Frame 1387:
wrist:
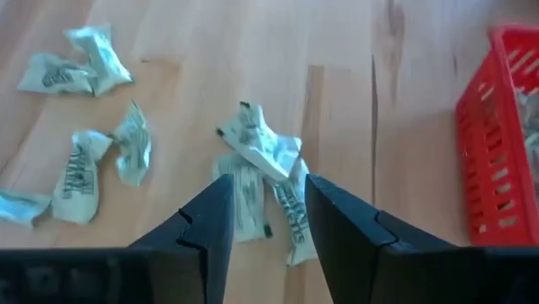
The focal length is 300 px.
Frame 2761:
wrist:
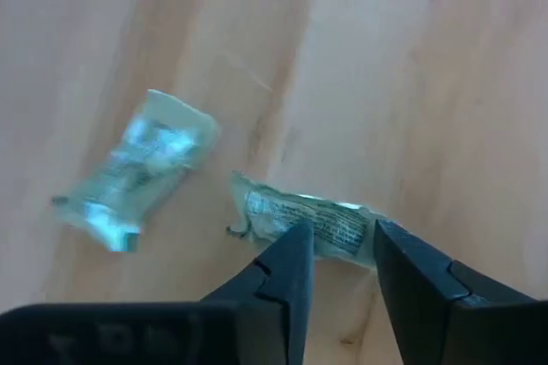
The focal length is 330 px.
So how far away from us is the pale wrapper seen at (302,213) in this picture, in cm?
10 centimeters
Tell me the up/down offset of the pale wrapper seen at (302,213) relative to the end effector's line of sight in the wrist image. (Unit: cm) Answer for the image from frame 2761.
up 1 centimeter
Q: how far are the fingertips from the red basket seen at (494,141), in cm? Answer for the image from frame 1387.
11 centimeters
